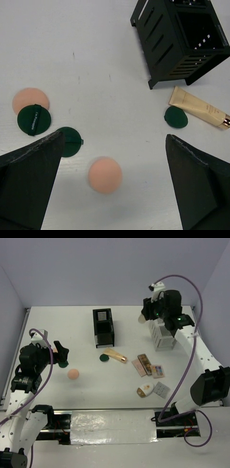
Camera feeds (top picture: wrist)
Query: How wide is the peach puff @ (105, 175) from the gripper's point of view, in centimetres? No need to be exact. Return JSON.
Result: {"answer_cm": 6}
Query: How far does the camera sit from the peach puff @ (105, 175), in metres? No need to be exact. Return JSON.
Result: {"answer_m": 0.33}
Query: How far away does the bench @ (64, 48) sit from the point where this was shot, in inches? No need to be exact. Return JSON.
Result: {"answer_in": 15}
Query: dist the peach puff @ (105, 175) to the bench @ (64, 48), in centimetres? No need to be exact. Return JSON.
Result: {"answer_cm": 27}
